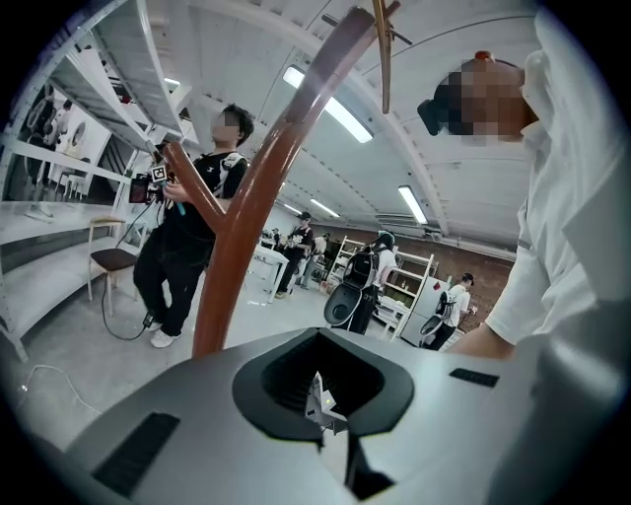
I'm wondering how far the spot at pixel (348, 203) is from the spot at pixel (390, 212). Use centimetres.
Approx. 137.5 centimetres.

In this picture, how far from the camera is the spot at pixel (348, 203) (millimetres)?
Approx. 4674 millimetres.

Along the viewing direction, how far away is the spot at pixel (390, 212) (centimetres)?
Approx. 405.0 centimetres.

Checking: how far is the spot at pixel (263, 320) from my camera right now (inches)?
Approx. 71.6 inches.

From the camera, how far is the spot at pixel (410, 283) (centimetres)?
Approx. 347.4 centimetres.

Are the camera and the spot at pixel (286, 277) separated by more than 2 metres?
Yes.

